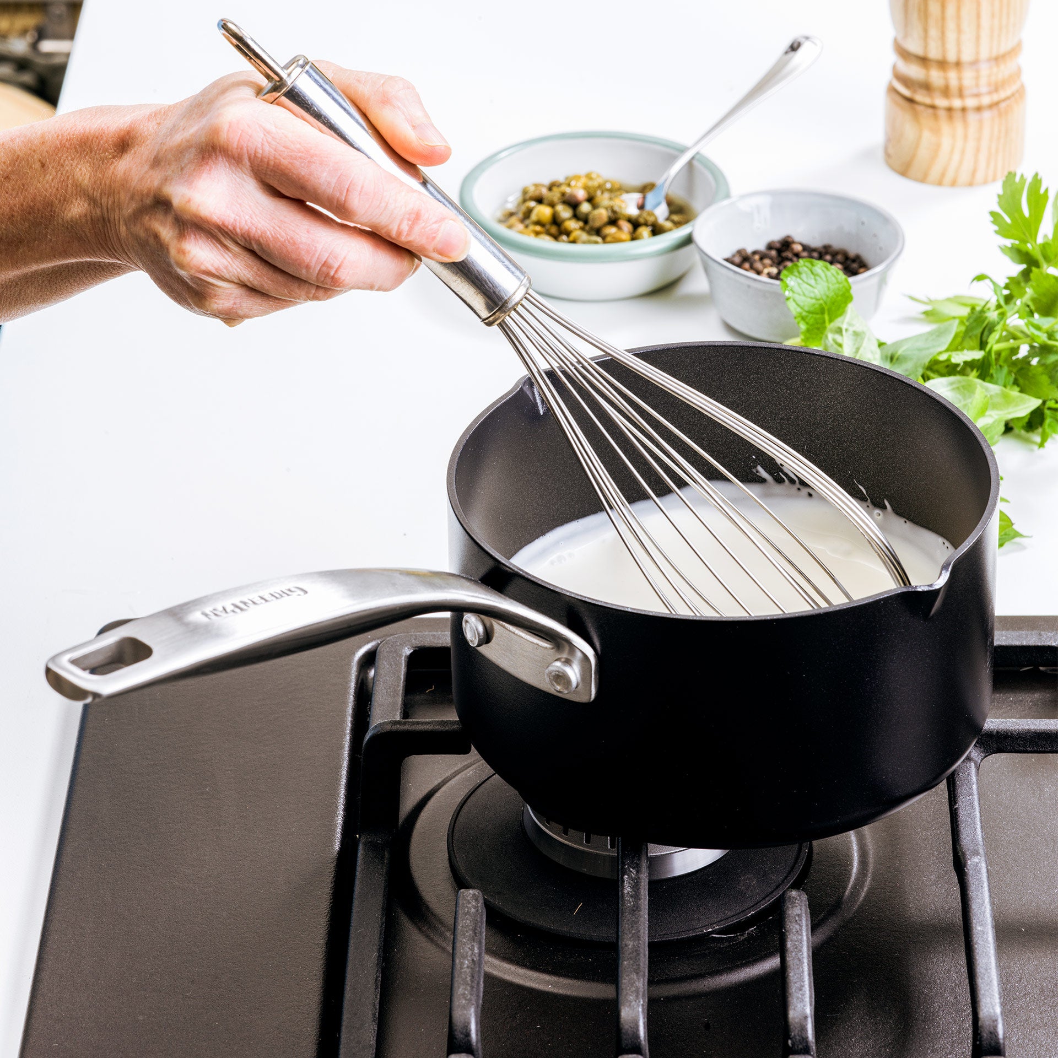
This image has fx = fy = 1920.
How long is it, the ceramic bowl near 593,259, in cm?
I'd say 13.1 cm.
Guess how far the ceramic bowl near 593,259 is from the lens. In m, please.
About 0.874 m from the camera.
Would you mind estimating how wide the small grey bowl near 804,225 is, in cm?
roughly 9.2 cm
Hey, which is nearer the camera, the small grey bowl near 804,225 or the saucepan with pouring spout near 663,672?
the saucepan with pouring spout
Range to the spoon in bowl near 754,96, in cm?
I'd estimate 94.5 cm.
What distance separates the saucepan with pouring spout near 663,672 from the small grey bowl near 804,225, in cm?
Roughly 43.5 cm in a straight line.
